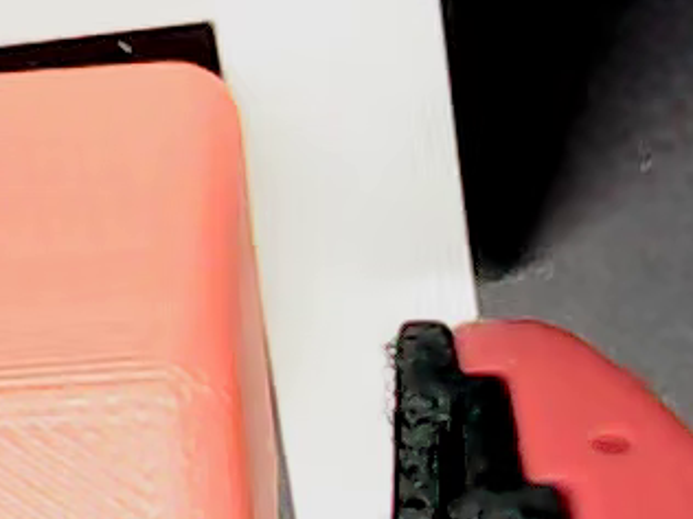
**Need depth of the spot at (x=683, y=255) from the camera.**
72 mm

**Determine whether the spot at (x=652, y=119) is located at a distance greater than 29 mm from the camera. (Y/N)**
Y

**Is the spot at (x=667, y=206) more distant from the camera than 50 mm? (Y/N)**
Y

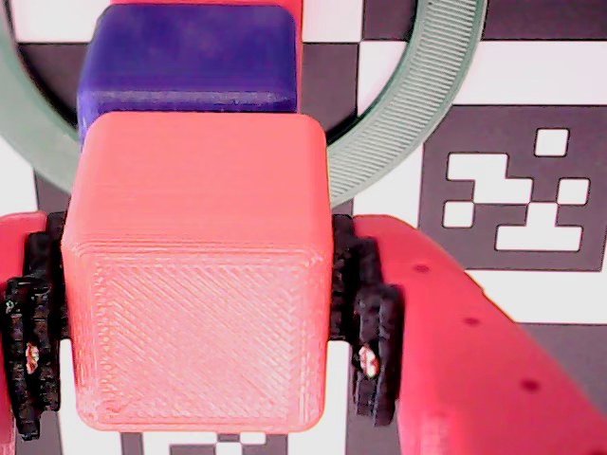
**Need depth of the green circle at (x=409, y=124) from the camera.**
96 mm

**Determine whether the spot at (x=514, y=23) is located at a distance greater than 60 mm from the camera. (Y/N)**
Y

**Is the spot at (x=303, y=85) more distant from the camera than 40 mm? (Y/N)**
Y

